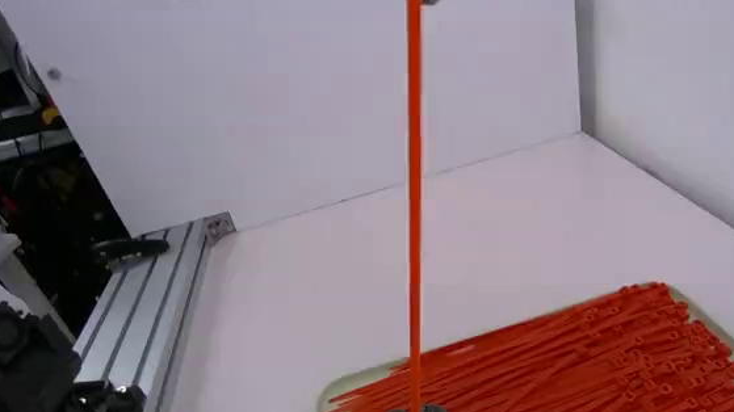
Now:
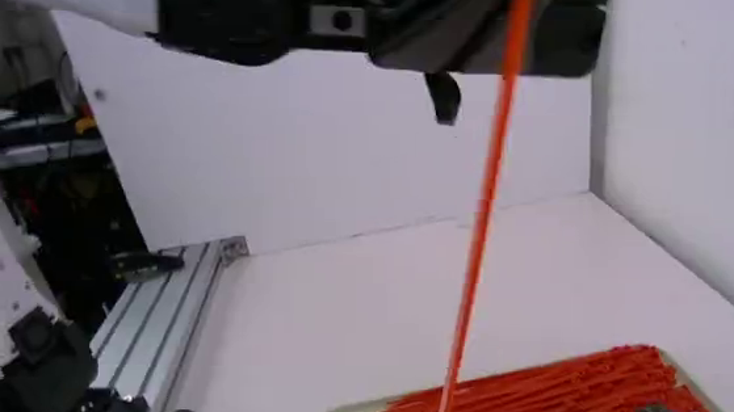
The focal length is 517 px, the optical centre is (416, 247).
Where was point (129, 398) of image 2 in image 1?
[123, 388]
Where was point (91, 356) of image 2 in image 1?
[72, 349]
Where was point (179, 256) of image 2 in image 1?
[163, 239]
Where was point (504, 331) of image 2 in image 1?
[505, 283]
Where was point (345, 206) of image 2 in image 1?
[330, 170]
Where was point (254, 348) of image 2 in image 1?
[248, 325]
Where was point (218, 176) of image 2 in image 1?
[192, 151]
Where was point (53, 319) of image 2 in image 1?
[22, 314]
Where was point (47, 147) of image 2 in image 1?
[16, 141]
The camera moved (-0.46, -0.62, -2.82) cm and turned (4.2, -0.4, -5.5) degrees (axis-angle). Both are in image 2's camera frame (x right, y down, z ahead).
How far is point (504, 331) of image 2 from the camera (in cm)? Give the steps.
Match in image 1: (505, 283)
Lens distortion: small
Corrected for the turn = (505, 283) rotated by (-4.2, 0.4, 5.5) degrees = (504, 330)
Disparity in y = 330 − 331 = -1 px, too small to triangulate
Depth ≈ 61.0 cm
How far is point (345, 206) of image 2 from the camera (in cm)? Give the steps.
Match in image 1: (330, 170)
Lens distortion: small
Corrected for the turn = (330, 170) rotated by (-4.2, 0.4, 5.5) degrees = (340, 201)
Disparity in x = 340 − 345 = -5 px, too small to triangulate
Depth ≈ 85.7 cm
